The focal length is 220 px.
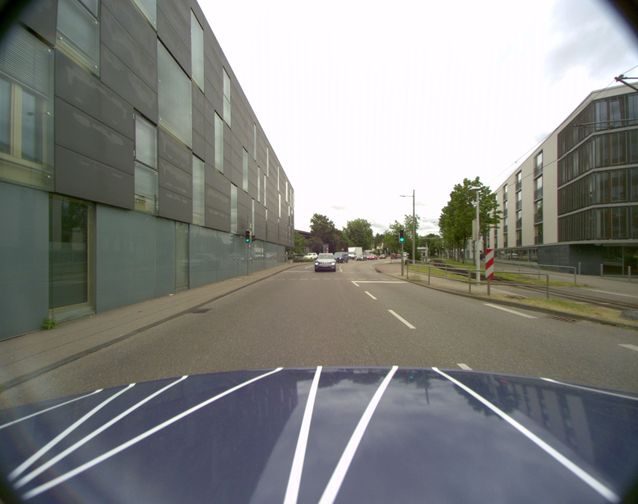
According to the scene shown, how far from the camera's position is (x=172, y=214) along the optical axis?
8632 millimetres

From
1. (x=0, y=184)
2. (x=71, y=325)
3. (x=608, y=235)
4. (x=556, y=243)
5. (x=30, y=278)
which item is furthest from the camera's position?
(x=556, y=243)

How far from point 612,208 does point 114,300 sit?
29.4 meters

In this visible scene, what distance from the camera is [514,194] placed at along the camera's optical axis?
33336 millimetres

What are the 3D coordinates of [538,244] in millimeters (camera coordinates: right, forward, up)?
(21755, 22289, 942)

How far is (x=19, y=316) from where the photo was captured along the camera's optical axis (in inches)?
176

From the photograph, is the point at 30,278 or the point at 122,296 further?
the point at 122,296

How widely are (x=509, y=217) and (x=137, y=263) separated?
152ft

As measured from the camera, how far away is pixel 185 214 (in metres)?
9.50

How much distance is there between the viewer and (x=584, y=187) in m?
17.9

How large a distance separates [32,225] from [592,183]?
97.0 feet

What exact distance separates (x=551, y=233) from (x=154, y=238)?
1292 inches

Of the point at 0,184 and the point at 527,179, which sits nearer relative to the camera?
the point at 0,184

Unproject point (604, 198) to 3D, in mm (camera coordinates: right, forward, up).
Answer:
(24463, 19294, 4805)

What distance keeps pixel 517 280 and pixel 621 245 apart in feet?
48.6

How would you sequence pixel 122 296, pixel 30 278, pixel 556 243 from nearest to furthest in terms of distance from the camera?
pixel 30 278 → pixel 122 296 → pixel 556 243

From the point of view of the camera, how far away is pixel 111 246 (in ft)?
20.9

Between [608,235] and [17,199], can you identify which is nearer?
[17,199]

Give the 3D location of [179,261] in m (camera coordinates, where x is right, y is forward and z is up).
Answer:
(-5.94, 9.45, -0.31)

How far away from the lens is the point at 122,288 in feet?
21.9

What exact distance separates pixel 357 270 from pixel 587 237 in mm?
18081

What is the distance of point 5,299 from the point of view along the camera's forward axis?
4261 mm

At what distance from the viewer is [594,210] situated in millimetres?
16825
